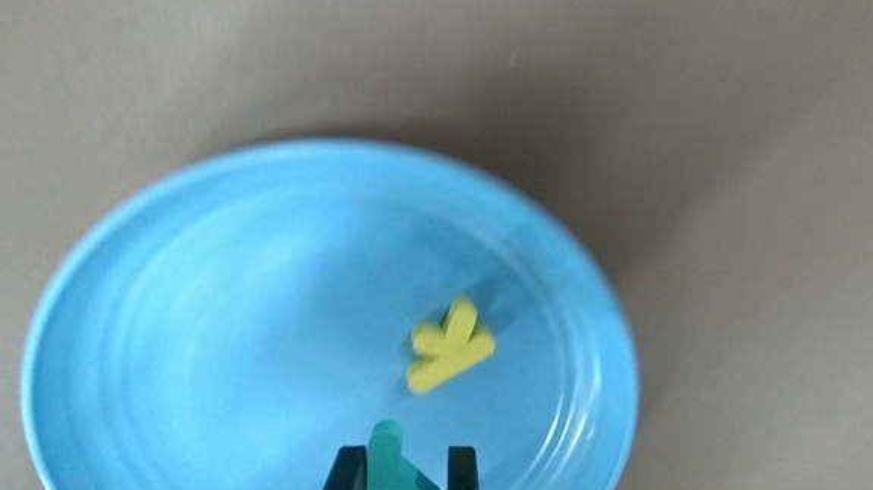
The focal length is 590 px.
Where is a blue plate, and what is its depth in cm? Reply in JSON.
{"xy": [219, 342], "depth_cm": 19.6}
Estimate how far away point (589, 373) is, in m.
0.202
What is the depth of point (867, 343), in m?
0.229
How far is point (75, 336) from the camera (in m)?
0.179
